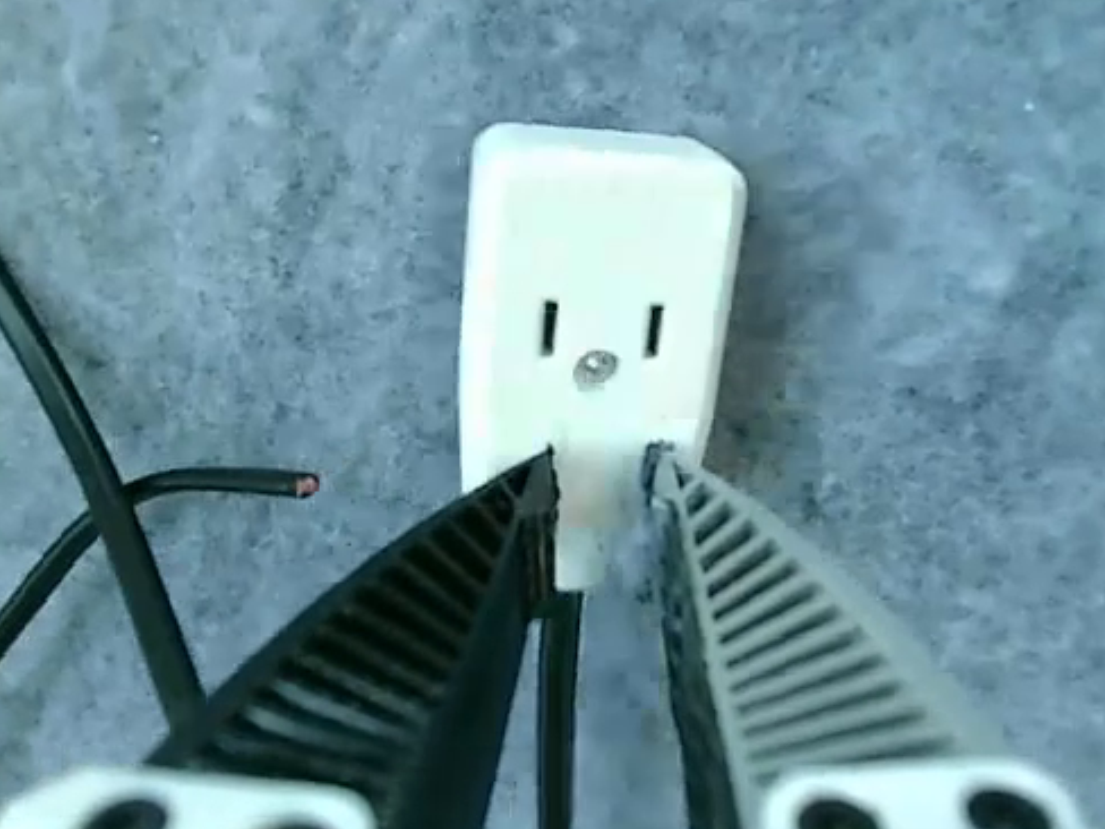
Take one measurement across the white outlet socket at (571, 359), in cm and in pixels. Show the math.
Physical size ≈ 2.8 cm
Opposite edges: (458, 351), (717, 371)
Size in pixels = √((717 − 458)² + (371 − 351)²) = 260 px
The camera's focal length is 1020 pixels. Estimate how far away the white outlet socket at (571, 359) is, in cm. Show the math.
Distance = focal length × physical size ÷ size in pixels = 1020 × 2.8 ÷ 260 = 11.0 cm
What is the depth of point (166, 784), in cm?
7.5
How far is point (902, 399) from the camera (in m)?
0.110
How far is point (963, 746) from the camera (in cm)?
7.9
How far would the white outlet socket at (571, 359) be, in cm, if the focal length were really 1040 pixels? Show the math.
Distance = focal length × physical size ÷ size in pixels = 1040 × 2.8 ÷ 260 = 11.2 cm
